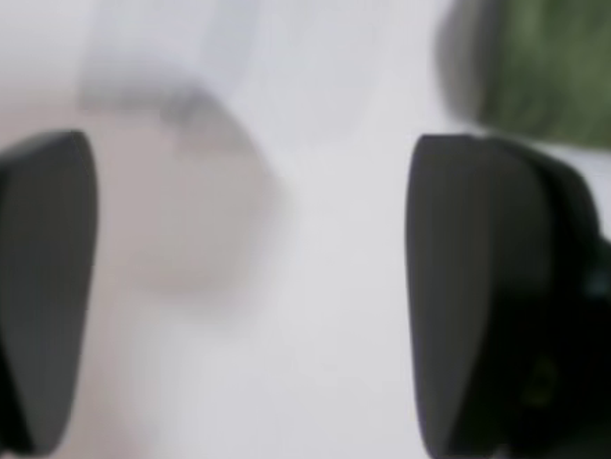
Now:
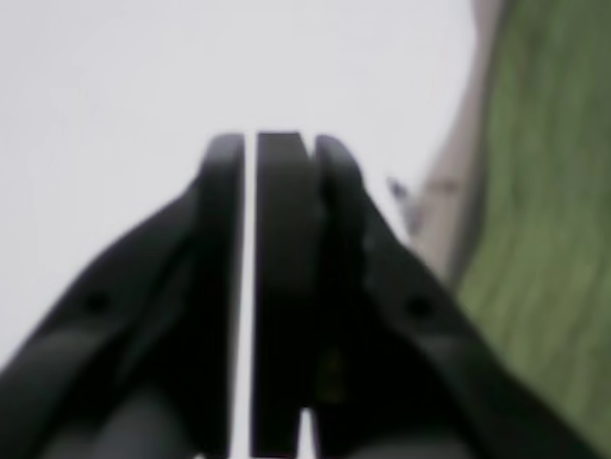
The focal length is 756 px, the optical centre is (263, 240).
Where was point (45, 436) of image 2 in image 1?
on the gripper
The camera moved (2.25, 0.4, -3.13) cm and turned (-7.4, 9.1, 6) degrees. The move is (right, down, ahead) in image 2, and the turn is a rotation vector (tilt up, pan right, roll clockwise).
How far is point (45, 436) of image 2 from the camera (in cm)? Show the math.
Same point in image 1: it moves with the camera, so can't triangulate
Depth ≈ 6.5 cm
